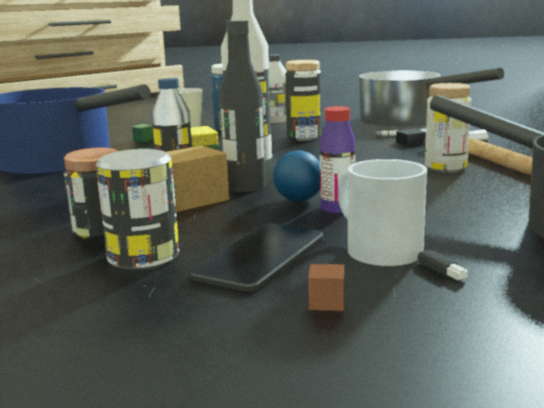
### Order the block located at (410,137) and the jar located at (447,132) by distance to the camera: which is closest?
the jar

### I'm curious how wide the can is.
7 centimeters

### Longest visible extent of the can?
12 centimeters

### Is the ball's width under 4 centimeters? Reply YES or NO.
NO

### Need depth of the ball from the camera.
80 centimeters

